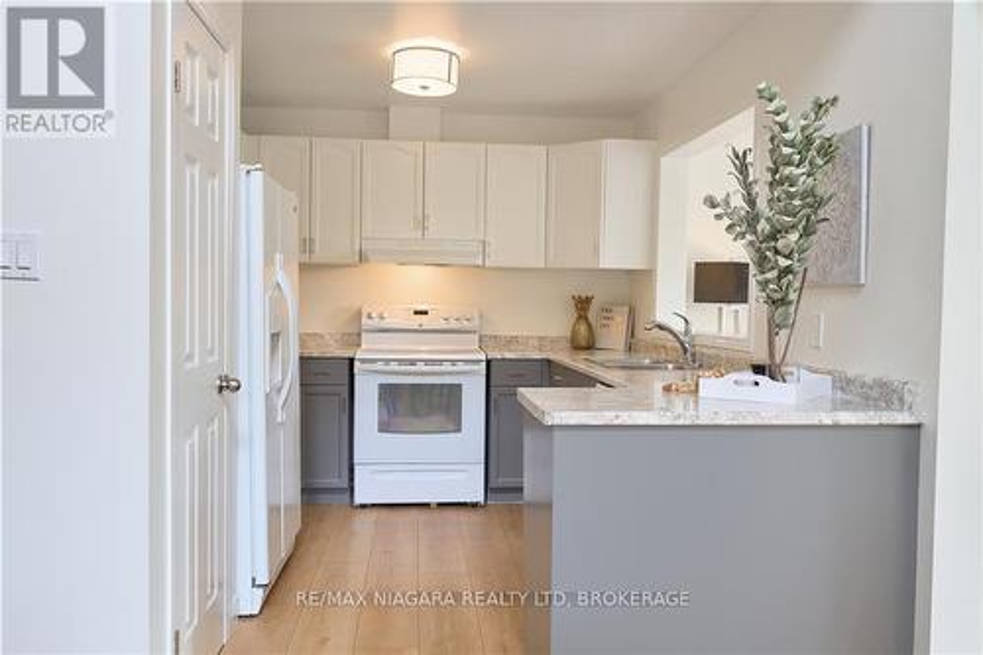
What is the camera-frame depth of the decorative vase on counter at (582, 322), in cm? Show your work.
Edges: (582, 294), (582, 350)
Actual span across the line of sight ≈ 37.3 cm
Span in pixels = 350 − 294 = 56 px
Focal length ≈ 710 px
Depth = focal length × actual span ÷ span in pixels = 710 × 37.3 ÷ 56 = 472.9 cm
